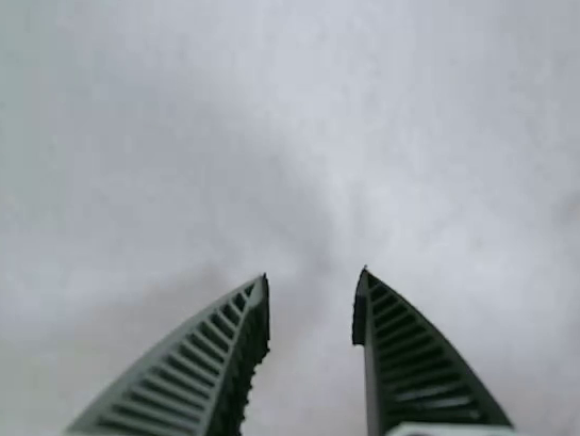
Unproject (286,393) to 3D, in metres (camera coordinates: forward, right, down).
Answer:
(0.145, -0.001, 0.052)

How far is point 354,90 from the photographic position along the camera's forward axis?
0.424 ft

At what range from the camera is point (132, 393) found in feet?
0.276

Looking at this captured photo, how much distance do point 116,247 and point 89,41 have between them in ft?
0.182

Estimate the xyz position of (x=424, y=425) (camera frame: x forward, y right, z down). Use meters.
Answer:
(0.079, 0.022, 0.034)

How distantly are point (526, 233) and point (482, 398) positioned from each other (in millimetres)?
68

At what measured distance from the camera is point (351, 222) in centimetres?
13.6

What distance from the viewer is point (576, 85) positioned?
13.0cm

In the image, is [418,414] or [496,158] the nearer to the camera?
[418,414]

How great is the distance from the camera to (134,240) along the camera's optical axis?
0.136 meters

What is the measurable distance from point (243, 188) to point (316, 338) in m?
0.049

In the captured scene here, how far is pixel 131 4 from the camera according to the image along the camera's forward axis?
0.124 metres

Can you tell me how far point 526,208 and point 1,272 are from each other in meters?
0.149

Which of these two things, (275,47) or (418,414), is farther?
(275,47)

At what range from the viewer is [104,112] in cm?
12.9

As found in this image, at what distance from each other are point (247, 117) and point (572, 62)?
0.089 metres

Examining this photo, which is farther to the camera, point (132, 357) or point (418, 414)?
point (132, 357)

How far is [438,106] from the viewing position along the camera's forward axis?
13.0cm

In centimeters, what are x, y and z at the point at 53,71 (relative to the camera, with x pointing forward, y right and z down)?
(12.7, -6.2, -3.8)

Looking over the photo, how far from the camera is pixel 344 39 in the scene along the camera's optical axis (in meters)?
0.127
